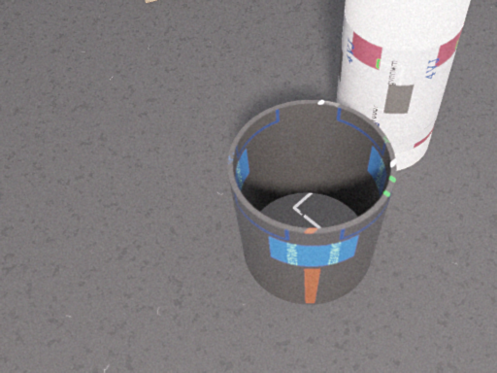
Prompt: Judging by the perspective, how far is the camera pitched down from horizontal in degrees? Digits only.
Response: 54

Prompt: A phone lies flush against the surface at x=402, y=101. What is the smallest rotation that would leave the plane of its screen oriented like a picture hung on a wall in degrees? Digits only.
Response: 0

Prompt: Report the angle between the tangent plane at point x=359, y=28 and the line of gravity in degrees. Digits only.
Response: 0

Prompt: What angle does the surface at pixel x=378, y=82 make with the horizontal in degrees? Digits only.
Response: 90

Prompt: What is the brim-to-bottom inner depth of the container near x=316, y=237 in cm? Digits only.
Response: 6

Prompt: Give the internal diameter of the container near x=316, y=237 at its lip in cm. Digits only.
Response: 6

